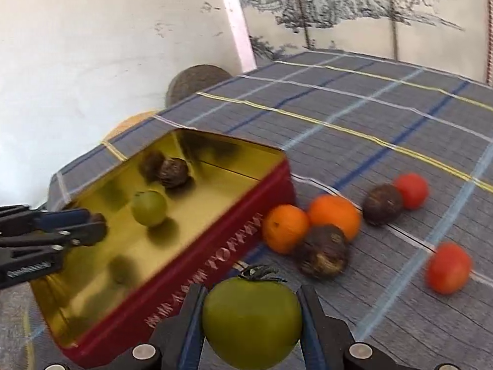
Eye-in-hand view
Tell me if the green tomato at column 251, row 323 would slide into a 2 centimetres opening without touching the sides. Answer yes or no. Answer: no
